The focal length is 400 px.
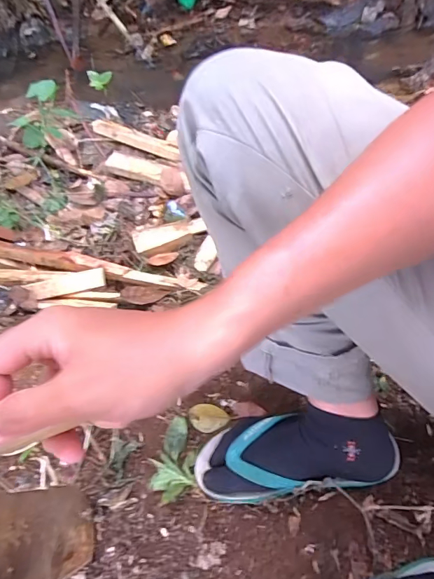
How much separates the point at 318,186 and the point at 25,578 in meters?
0.39

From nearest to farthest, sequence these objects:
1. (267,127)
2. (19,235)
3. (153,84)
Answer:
1. (267,127)
2. (19,235)
3. (153,84)

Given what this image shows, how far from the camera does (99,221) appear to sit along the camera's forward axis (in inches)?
41.57

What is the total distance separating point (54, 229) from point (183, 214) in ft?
1.09

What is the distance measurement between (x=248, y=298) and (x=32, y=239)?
3.079ft

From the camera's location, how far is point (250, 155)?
327 mm

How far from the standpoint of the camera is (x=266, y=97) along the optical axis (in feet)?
1.04

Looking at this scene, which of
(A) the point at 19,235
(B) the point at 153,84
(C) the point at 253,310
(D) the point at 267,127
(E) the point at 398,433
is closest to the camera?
(C) the point at 253,310

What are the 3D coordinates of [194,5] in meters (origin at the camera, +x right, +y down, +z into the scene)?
(-0.105, -1.347, 1.918)

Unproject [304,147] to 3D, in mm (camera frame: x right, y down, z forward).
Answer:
(68, -110, 314)

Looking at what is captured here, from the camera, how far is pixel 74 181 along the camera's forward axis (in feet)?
3.80

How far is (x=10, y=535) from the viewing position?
317 mm

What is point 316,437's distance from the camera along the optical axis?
522 mm

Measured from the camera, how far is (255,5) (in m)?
1.91

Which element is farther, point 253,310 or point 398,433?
point 398,433

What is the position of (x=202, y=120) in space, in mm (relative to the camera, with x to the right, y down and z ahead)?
(-12, -140, 335)

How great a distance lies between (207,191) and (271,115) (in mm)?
83

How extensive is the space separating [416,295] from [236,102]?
20.7 centimetres

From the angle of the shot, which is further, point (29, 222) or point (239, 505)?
point (29, 222)

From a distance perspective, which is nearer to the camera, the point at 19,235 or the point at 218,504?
the point at 218,504

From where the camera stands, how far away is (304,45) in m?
1.84

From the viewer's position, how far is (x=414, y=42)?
1828mm

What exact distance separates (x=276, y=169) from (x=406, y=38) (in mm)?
2040
